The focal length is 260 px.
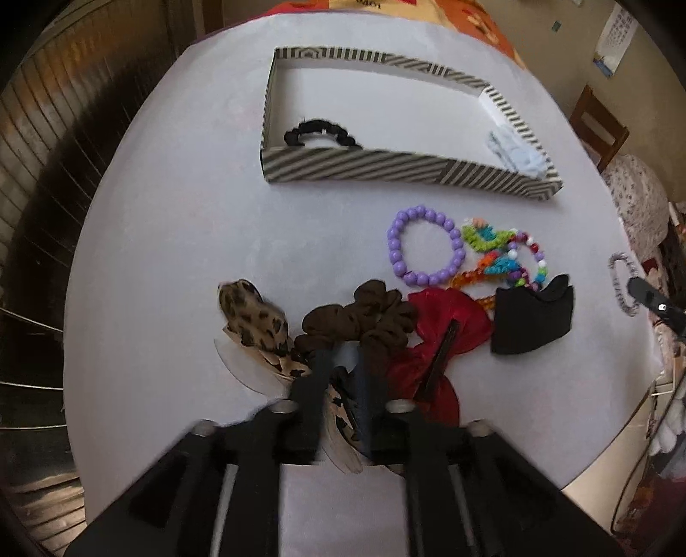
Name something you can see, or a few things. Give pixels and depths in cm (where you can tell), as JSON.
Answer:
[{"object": "pale blue hair tie", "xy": [521, 154]}, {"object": "black scrunchie", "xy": [320, 131], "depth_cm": 20.6}, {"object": "black pouch", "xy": [532, 317], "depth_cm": 15.8}, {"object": "striped tray", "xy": [386, 167], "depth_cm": 18.9}, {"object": "purple bead bracelet", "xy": [425, 247]}, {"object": "red bow", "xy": [442, 334], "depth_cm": 15.4}]

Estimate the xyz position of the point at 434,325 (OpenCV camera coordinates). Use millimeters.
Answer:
(58, 24, 158)

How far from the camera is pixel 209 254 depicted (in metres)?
0.167

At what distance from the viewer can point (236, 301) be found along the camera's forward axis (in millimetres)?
129

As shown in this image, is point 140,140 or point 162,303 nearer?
point 162,303

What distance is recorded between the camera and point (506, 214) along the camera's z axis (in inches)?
8.74

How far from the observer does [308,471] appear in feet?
0.439

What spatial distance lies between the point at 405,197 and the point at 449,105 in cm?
21.0

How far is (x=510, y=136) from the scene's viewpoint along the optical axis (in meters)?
0.228

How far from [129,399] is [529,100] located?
753 mm

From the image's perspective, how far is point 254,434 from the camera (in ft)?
0.207

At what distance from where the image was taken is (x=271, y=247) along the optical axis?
17.5cm

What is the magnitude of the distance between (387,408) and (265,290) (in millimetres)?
116

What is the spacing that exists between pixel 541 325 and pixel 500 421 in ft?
0.264

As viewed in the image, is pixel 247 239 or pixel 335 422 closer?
pixel 335 422

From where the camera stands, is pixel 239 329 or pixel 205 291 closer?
pixel 239 329

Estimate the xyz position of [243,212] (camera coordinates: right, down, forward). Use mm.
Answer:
(-73, -55, 180)

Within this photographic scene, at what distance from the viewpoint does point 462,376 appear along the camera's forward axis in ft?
0.545
